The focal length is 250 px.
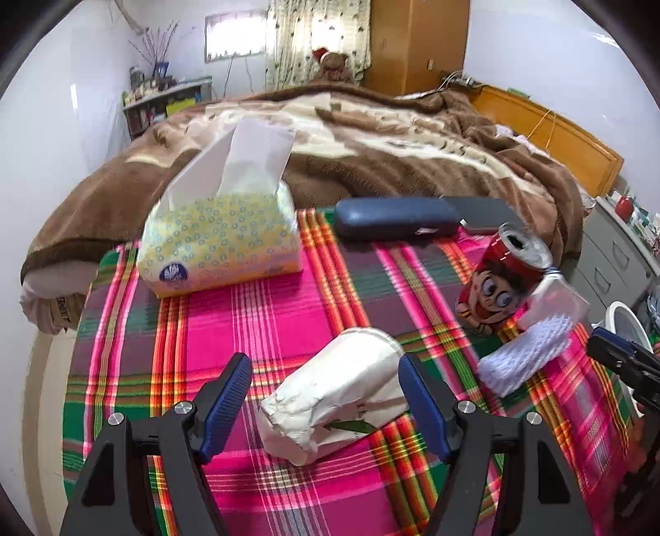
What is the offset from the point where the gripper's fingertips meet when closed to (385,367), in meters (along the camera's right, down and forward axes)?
(0.032, 0.008, 0.002)

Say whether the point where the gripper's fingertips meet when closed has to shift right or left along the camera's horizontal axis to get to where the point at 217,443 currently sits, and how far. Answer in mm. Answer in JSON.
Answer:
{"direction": "left", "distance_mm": 35}

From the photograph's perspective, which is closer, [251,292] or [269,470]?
[269,470]

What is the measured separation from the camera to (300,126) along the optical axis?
2.225ft

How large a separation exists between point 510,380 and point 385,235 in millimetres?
172

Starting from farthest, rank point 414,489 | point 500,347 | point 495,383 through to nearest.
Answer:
point 500,347, point 495,383, point 414,489

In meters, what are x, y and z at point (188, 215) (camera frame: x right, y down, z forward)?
(-0.105, -0.056, 0.167)

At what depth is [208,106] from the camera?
1005 mm

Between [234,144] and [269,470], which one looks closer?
[269,470]

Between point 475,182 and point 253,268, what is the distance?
1.866ft

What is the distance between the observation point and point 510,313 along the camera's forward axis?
155 millimetres

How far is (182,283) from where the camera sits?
0.172 meters

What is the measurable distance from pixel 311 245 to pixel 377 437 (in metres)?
0.175

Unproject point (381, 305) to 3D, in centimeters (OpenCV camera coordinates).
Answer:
(4.3, 1.2, 19.9)

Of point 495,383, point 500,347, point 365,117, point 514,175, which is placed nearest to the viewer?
point 495,383

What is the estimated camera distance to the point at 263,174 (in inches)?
7.03

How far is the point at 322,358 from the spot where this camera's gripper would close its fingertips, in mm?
4

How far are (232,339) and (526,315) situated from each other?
247 mm

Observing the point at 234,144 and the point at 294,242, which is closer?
the point at 234,144

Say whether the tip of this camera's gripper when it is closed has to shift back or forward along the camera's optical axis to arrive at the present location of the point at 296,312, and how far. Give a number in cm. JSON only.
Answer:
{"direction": "forward", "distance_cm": 6.0}

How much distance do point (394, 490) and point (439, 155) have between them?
678 millimetres

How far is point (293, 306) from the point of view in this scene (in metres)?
0.194

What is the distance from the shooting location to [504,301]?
0.150 meters

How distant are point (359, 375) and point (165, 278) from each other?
15.2cm

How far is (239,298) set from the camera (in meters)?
0.195

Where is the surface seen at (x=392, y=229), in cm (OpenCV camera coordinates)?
(6.4, -5.9, 23.9)

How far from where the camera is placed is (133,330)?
166 millimetres
